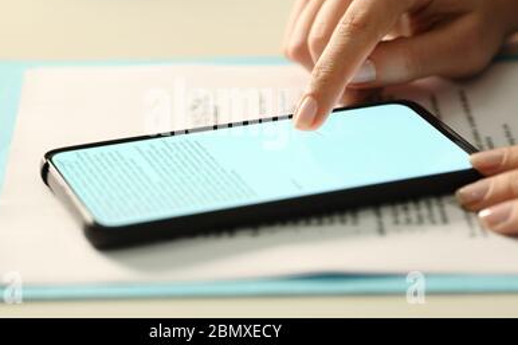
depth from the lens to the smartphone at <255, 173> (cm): 55.5
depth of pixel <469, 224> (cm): 54.6
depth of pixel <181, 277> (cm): 52.4
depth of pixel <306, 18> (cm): 67.2
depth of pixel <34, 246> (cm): 53.8
